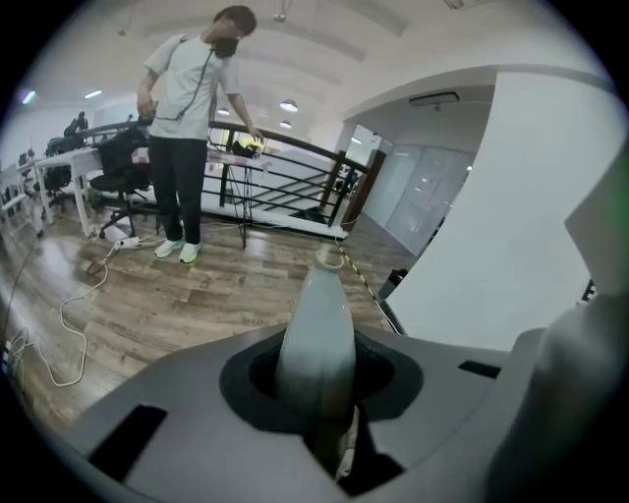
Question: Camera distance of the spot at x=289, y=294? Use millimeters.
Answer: 1012

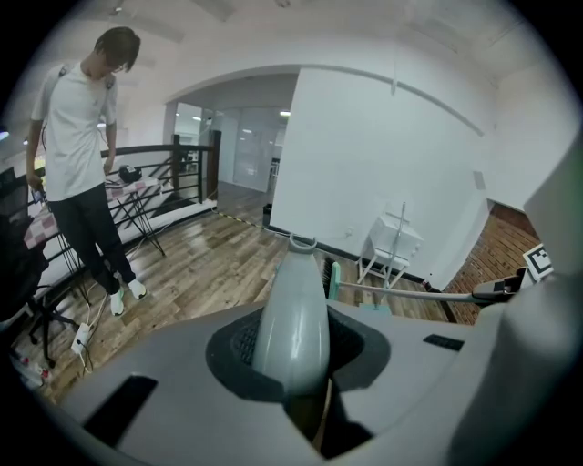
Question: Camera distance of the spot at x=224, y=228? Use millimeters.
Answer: 1717

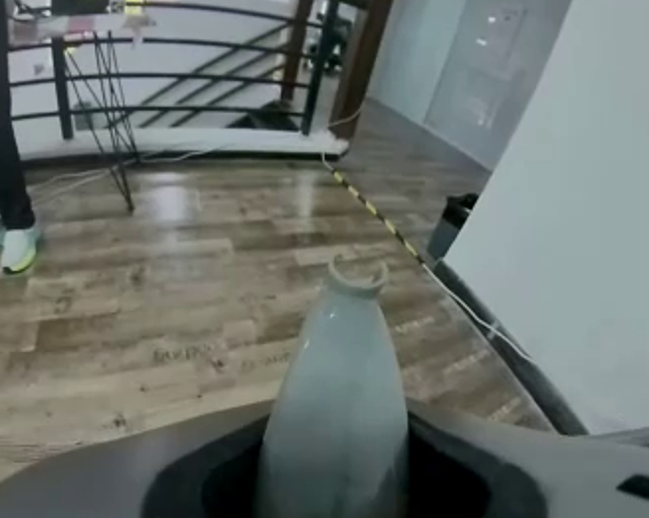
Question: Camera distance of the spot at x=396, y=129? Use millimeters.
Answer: 3046

